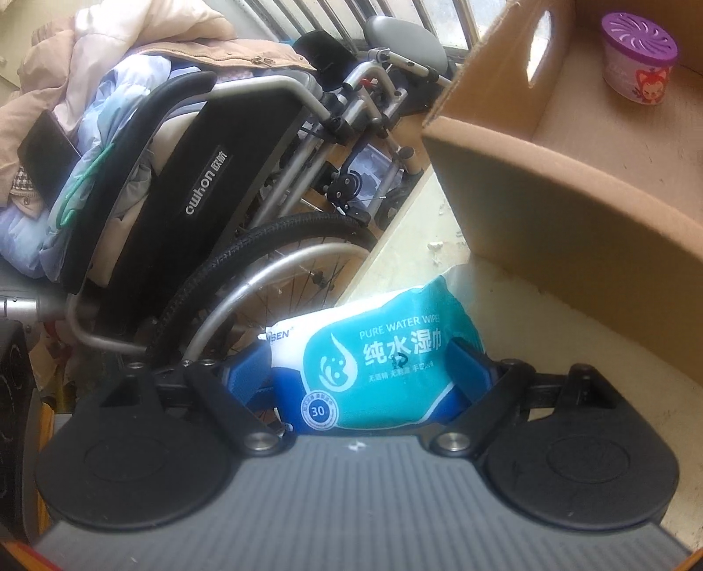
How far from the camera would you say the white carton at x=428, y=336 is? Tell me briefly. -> The camera can't see the white carton from here.
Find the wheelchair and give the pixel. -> x=211, y=185
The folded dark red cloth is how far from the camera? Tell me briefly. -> I can't answer that: there isn't a folded dark red cloth in the photo.
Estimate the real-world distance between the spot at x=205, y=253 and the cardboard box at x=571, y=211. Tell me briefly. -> The spot at x=205, y=253 and the cardboard box at x=571, y=211 sit about 0.420 m from each other.
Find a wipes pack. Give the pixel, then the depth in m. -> x=378, y=360, 0.132 m
